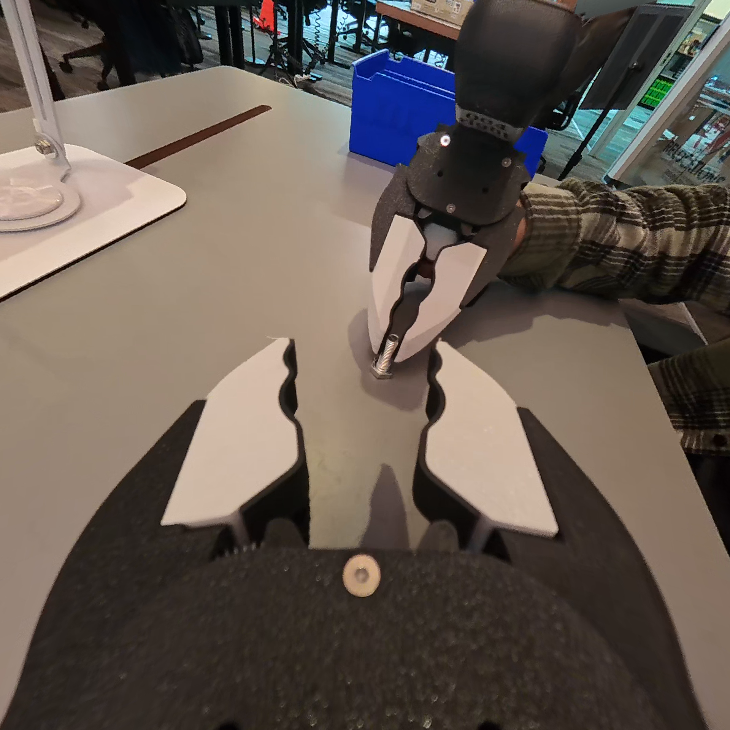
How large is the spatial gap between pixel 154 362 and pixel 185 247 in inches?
5.13

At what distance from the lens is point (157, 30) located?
6.847 feet

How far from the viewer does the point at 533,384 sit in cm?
26.6

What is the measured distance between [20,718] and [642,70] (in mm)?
2103

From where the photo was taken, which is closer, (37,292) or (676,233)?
(37,292)

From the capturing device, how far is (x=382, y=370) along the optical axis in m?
0.228

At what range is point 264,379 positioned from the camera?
0.325 feet

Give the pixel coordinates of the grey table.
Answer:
[221,284]

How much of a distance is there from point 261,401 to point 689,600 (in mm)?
275

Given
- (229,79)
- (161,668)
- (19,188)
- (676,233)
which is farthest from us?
(229,79)

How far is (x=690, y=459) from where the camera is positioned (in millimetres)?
314

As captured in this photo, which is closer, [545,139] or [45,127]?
[45,127]

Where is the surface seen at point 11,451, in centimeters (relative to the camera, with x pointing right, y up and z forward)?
(-18.2, -4.4, 15.7)

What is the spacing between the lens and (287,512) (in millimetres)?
73

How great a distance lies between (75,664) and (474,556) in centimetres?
6.1

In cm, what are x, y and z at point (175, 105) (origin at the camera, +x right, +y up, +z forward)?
(-28.4, 38.9, 45.9)

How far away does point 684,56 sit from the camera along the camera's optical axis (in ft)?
11.111

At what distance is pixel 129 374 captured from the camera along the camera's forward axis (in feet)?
0.640
